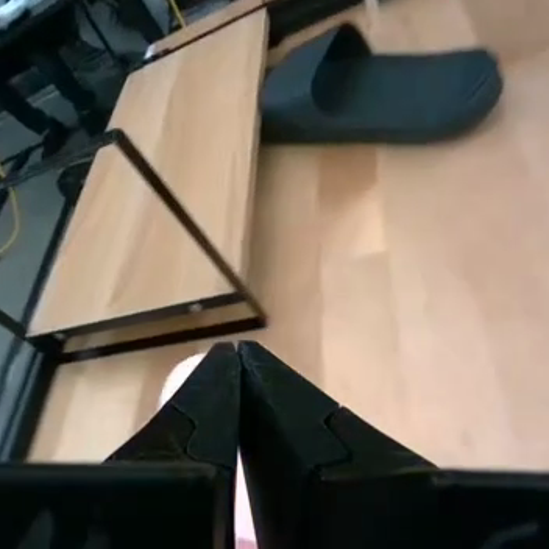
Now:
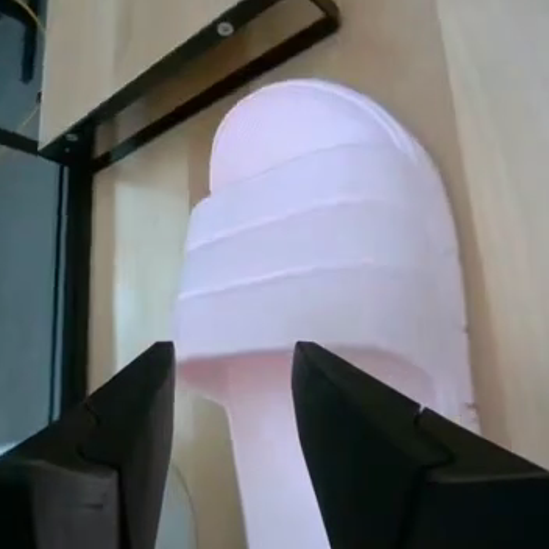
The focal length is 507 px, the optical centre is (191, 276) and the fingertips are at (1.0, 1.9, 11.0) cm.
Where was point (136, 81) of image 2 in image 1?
[124, 318]
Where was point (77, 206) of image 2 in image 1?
[39, 386]
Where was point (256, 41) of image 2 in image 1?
[211, 317]
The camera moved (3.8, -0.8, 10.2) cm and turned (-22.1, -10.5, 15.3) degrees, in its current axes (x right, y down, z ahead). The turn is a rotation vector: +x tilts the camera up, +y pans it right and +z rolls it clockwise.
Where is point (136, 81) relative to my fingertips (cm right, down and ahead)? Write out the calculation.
Match in image 1: (124, 318)
Lens distortion: small
With the camera's turn undone = (124, 318) rotated by (22.1, 10.5, -15.3) degrees = (203, 124)
Disparity in x = 203 − 136 = 67 px
Pixels from centre = 203 − 191 = 12 px
Depth = (focal length × move right − pixels from centre × move ahead) ÷ disparity = (507 × 3.8 − 12 × 10.2) ÷ 67 = (1926.6 − 122.4) ÷ 67 = 1804.2 ÷ 67 = 26.9 cm
Right of the camera = (x − centre x) × depth ÷ focal length = (136 − 191) × 26.9 ÷ 507 = -2.9 cm
Down from the camera = (y − centre y) × depth ÷ focal length = (81 − 276) × 26.9 ÷ 507 = -10.3 cm
Offset = (right, down, depth) − fingertips = (-2.9, -10.3, 26.9) − (1.0, 1.9, 11.0) = (-3.9, -12.2, 15.9) cm
Between the fingers? no
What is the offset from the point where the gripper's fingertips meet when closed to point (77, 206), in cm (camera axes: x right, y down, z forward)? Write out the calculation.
Match in image 1: (39, 386)
Lens distortion: small
With the camera's turn undone = (39, 386) rotated by (22.1, 10.5, -15.3) degrees = (145, 212)
Disparity in x = 145 − 77 = 68 px
Pixels from centre = 145 − 191 = -46 px
Depth = (focal length × move right − pixels from centre × move ahead) ÷ disparity = (507 × 3.8 − (-46) × 10.2) ÷ 68 = (1926.6 − (-469.2)) ÷ 68 = 2395.8 ÷ 68 = 35.2 cm
Right of the camera = (x − centre x) × depth ÷ focal length = (77 − 191) × 35.2 ÷ 507 = -7.9 cm
Down from the camera = (y − centre y) × depth ÷ focal length = (206 − 276) × 35.2 ÷ 507 = -4.9 cm
Offset = (right, down, depth) − fingertips = (-7.9, -4.9, 35.2) − (1.0, 1.9, 11.0) = (-8.9, -6.8, 24.2) cm
Between the fingers? no
